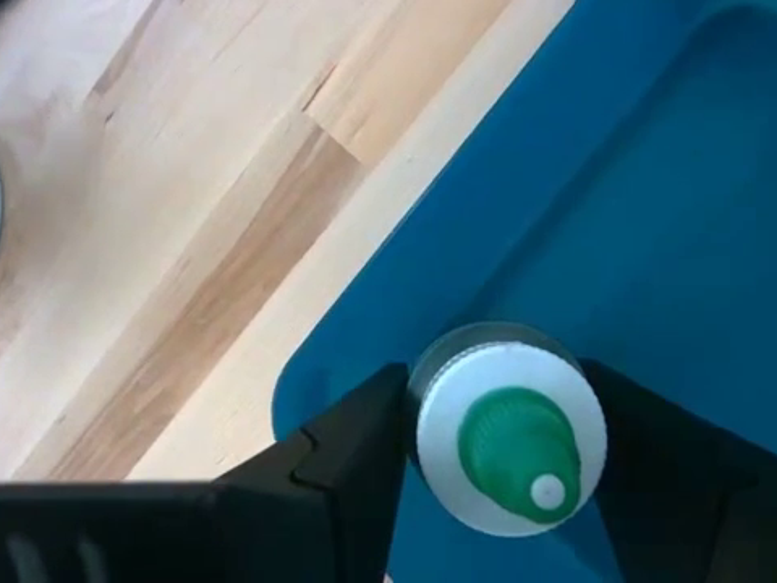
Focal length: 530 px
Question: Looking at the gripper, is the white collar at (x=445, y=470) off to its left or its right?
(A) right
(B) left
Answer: B

